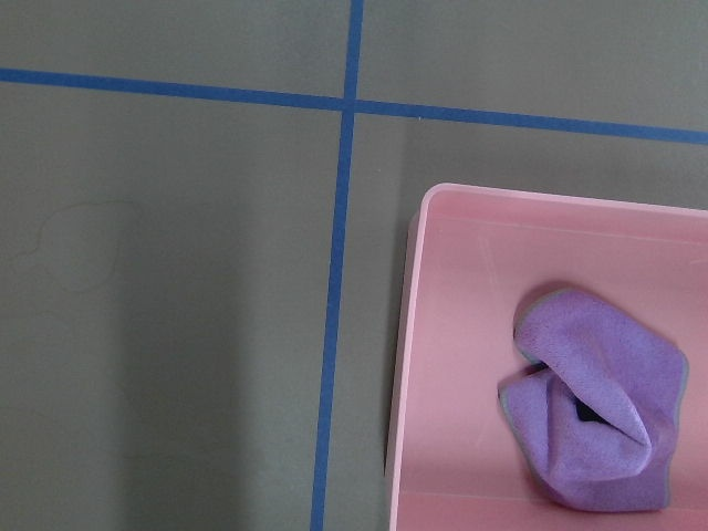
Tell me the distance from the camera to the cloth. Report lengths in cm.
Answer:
34.8
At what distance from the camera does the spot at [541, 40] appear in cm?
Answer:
41.4
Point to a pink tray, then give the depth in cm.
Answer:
[444, 364], 41.3 cm
